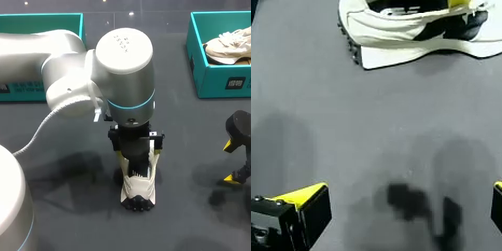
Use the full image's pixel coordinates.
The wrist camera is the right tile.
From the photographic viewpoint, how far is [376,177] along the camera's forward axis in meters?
0.261

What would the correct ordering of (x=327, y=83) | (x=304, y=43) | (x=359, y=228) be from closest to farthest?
(x=359, y=228) < (x=327, y=83) < (x=304, y=43)

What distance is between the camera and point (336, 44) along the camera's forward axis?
325 millimetres

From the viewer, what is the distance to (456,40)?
255mm

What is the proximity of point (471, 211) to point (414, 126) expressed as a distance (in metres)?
0.120

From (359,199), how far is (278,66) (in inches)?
9.50

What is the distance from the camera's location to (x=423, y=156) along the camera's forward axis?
0.256 m

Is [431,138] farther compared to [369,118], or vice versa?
[369,118]

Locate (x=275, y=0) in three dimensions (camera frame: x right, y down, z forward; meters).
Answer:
(-0.225, -0.254, 0.398)

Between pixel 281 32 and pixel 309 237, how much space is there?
37.3 cm

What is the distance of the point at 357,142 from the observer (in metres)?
0.277

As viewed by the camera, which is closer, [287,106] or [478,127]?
[478,127]

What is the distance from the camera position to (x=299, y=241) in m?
0.081

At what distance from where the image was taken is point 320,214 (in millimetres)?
103

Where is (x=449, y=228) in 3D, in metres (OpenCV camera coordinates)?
(0.077, 0.118, 0.228)

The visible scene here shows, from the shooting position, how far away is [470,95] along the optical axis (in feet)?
0.861

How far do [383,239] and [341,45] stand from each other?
0.879 feet
